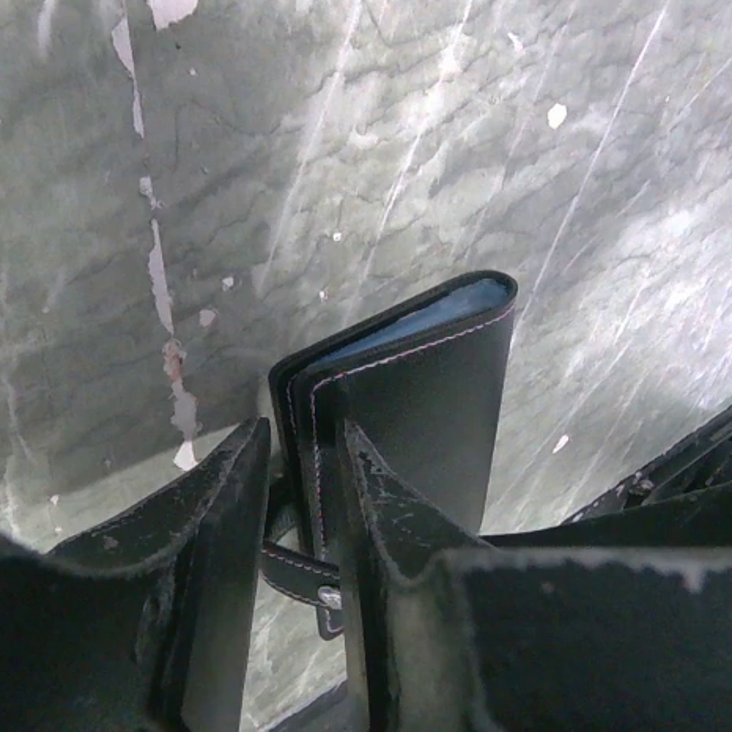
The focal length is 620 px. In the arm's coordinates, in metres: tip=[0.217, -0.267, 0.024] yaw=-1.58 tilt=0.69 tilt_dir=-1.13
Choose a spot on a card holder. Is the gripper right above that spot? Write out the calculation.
Card holder: at (416, 373)
Spot straight below the gripper: (331, 436)
Offset right in the picture ≈ 0.026 m
Offset up in the picture ≈ 0.008 m
Picture right, in the arm's axes = (cos(yaw), sin(yaw)) = (cos(-1.58), sin(-1.58)) = (-0.009, -1.000)
Picture up, in the arm's axes = (-sin(yaw), cos(yaw)) = (1.000, -0.009)
Move = offset right × picture right + offset up × picture up = 0.026 × (-0.009, -1.000) + 0.008 × (1.000, -0.009) = (0.008, -0.026) m
Target = tip + move = (0.217, -0.267) + (0.008, -0.026) = (0.225, -0.293) m
Distance to move = √(0.008² + (-0.026)²) = 0.027 m
Lined up (within 0.02 m)? 0.027 ≥ 0.02, so no
